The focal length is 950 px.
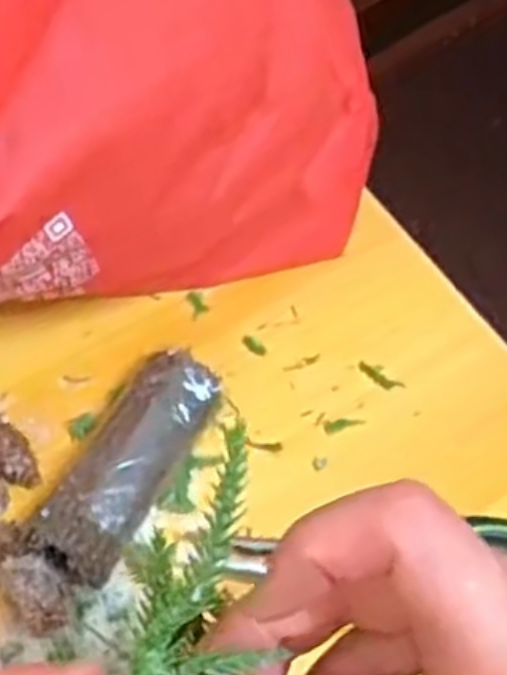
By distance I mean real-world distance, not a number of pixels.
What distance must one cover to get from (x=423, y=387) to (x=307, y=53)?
0.500 ft

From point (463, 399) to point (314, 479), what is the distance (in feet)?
0.265

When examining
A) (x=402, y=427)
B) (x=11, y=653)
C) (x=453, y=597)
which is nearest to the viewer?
(x=453, y=597)

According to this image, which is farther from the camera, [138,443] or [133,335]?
[133,335]

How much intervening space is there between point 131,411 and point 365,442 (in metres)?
0.110

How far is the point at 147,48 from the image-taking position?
1.189 feet

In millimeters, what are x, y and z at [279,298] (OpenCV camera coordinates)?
(11, -17, 472)

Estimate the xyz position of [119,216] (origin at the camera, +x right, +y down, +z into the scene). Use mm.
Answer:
(-53, -46, 379)

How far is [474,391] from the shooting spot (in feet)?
1.496

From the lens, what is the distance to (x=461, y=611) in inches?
6.98

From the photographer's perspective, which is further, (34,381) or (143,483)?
(34,381)

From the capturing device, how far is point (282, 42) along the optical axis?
0.419 m

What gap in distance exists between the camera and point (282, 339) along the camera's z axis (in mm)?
458

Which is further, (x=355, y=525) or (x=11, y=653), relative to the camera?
(x=11, y=653)

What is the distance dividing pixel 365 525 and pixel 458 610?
0.90 inches

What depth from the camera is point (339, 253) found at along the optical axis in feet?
1.605

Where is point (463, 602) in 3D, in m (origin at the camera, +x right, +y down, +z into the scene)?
(0.039, 0.049, 0.177)

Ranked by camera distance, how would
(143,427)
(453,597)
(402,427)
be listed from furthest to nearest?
(402,427) > (143,427) > (453,597)

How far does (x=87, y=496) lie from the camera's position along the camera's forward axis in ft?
1.236

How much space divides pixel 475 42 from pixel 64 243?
0.464 m

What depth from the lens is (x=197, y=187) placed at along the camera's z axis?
15.73 inches

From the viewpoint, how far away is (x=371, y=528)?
0.180 metres

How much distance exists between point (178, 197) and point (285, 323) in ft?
0.322
